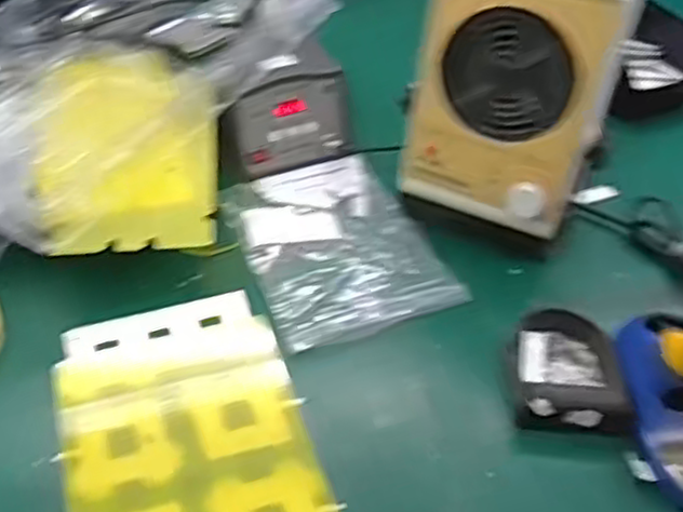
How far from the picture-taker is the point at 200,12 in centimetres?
83.2

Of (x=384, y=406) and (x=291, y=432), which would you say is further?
(x=384, y=406)

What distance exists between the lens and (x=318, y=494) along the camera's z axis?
1.360 feet

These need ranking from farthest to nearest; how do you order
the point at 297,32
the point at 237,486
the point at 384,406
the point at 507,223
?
the point at 297,32
the point at 507,223
the point at 384,406
the point at 237,486

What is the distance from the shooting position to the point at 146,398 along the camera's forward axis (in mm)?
449

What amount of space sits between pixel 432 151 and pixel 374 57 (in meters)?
0.695

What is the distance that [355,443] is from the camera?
598 mm

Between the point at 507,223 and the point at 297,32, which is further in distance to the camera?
the point at 297,32

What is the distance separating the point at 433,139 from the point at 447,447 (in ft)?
0.864

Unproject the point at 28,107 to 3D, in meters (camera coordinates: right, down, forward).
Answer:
(-0.314, -0.149, 0.716)

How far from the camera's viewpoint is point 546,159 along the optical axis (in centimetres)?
65.3

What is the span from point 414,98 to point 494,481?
1.060 ft

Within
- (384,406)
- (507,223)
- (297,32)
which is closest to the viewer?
(384,406)

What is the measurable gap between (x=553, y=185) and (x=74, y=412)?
426 millimetres

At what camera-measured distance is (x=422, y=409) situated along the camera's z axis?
2.011 ft

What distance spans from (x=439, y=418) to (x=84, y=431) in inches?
11.21

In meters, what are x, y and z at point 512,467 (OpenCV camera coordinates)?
(0.117, 0.150, 0.581)

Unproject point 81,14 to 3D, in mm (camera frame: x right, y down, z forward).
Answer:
(-308, -287, 852)

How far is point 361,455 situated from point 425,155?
27.1 cm

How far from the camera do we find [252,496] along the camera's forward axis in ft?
1.350

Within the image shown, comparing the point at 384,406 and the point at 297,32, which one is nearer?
the point at 384,406

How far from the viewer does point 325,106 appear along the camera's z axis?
79.6 centimetres

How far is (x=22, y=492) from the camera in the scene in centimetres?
55.2
